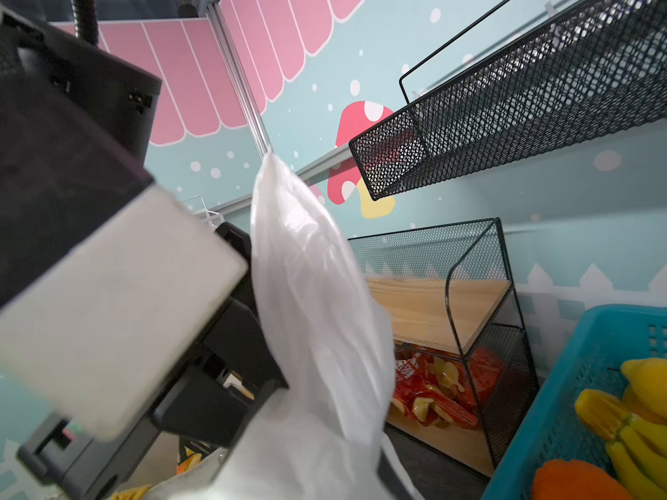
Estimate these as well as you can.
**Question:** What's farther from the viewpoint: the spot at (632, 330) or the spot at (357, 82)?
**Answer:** The spot at (357, 82).

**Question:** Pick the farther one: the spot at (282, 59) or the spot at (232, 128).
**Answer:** The spot at (232, 128).

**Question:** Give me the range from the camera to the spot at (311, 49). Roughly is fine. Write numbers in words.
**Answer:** Six hundred eight millimetres.

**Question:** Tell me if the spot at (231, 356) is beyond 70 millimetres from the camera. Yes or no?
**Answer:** Yes.

